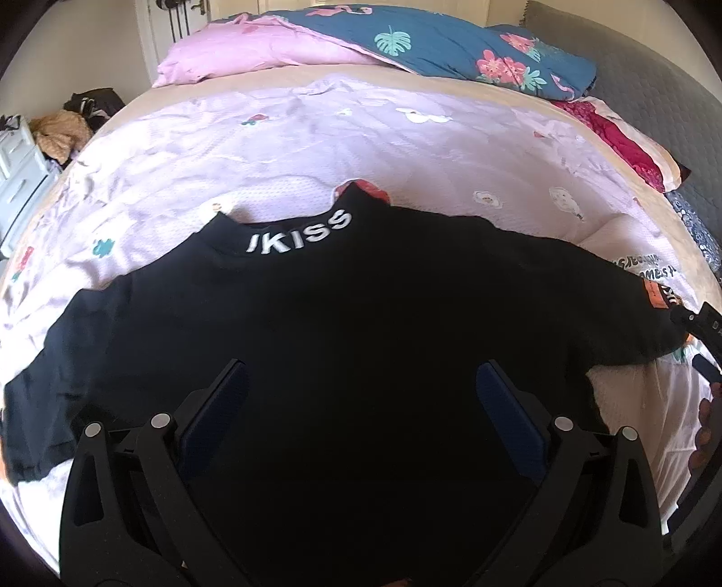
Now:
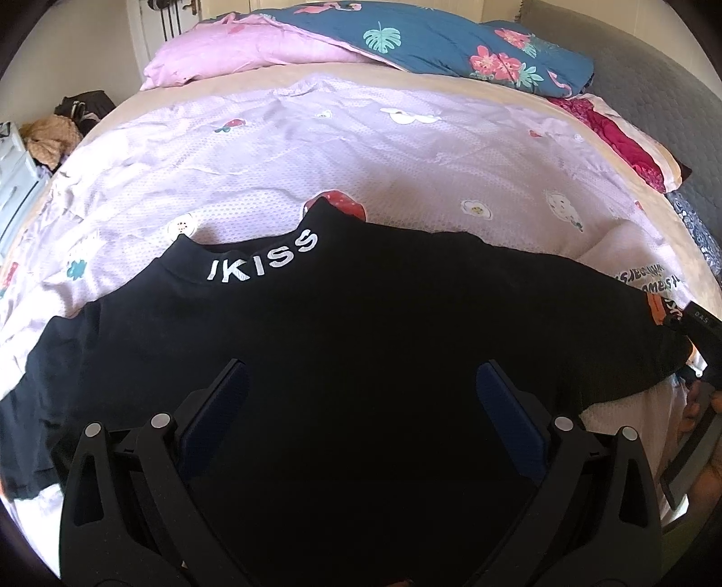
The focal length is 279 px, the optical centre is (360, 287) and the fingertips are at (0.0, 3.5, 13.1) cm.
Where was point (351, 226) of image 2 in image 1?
[378, 208]
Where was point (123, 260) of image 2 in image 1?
[155, 238]
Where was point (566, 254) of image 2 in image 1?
[569, 239]
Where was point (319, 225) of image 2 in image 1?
[351, 206]
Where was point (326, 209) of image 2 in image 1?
[357, 192]
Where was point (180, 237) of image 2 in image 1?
[219, 214]
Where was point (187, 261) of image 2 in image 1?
[226, 236]
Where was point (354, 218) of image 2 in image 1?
[381, 201]
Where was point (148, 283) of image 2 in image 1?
[186, 255]
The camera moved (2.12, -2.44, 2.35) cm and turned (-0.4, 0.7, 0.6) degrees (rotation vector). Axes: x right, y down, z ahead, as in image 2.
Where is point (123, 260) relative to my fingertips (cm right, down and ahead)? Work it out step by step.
Match in image 1: (155, 238)
Lens distortion: too large to triangulate
Depth ≈ 20.9 cm
Right of the camera ≈ -24.5 cm
Down from the camera ≈ -2.8 cm
From the fingertips = (right, down, depth) - fingertips = (-24.5, -2.8, 20.9) - (0.0, 3.5, 13.1) = (-24.5, -6.3, 7.8) cm
Is that point where the fingertips would close? no
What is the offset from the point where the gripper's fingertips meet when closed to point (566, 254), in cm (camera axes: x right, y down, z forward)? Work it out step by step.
Match in image 1: (569, 239)
Lens distortion: too large to triangulate
Depth ≈ 23.6 cm
Right of the camera ≈ 22.1 cm
Down from the camera ≈ -3.5 cm
From the fingertips = (right, down, depth) - fingertips = (22.1, -3.5, 23.6) - (0.0, 3.5, 13.1) = (22.1, -7.0, 10.5) cm
Is that point where the fingertips would close? no
